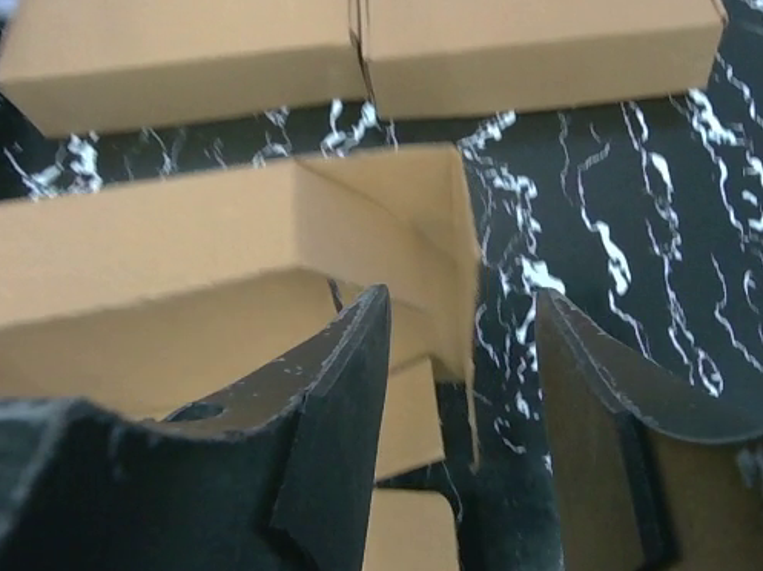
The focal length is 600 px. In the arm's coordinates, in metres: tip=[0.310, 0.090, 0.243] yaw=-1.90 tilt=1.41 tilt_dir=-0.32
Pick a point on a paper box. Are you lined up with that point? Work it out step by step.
Paper box: at (135, 295)
Going straight down, the gripper lands at: (493, 463)
Offset right in the image ≈ -0.115 m
Offset up in the image ≈ 0.024 m
Image right, in the arm's axes = (cos(yaw), sin(yaw)) = (cos(-1.90), sin(-1.90)) = (-0.323, -0.946)
Image up, in the arm's axes = (-sin(yaw), cos(yaw)) = (0.946, -0.323)
Move = offset right · image right + offset up · image up = -0.115 · (-0.323, -0.946) + 0.024 · (0.946, -0.323) = (0.060, 0.101) m
Target = tip + move = (0.310, 0.090) + (0.060, 0.101) = (0.370, 0.191) m
Length of the move = √(0.060² + 0.101²) = 0.117 m
Lined up (within 0.02 m)? 0.117 ≥ 0.02, so no
